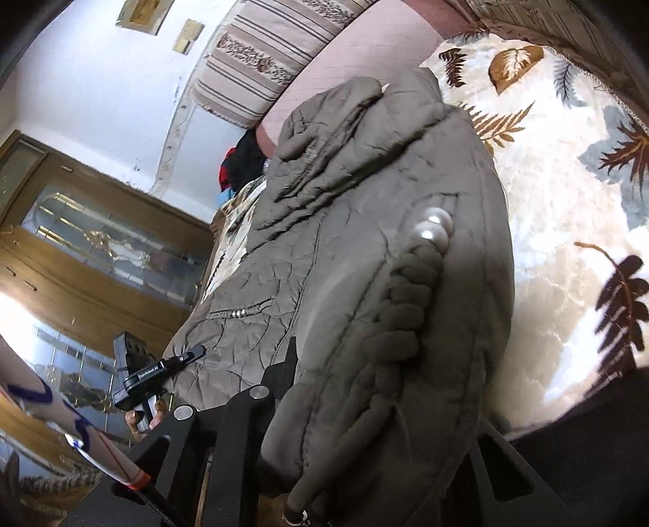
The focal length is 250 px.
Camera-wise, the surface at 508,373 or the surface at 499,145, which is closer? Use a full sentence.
Of the surface at 508,373 and the surface at 499,145, the one in front from the camera's view is the surface at 508,373.
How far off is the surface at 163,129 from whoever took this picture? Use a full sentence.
The surface at 163,129 is at a depth of 951 millimeters.
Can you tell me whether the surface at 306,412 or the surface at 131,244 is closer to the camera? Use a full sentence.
Looking at the surface at 306,412 and the surface at 131,244, what sits nearer the lens is the surface at 306,412.
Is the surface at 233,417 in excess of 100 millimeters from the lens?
no
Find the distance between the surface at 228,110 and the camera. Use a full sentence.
Seen from the camera, the surface at 228,110 lies at a depth of 684 millimeters.
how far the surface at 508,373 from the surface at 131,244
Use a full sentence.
A string stretched from the surface at 508,373 to the surface at 131,244 would measure 1654 millimeters.
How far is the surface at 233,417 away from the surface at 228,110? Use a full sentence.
As the crow flies, the surface at 233,417 to the surface at 228,110 is 936 millimeters.
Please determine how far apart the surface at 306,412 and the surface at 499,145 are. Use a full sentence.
Measured in 3D, the distance from the surface at 306,412 to the surface at 499,145 is 299 millimeters.
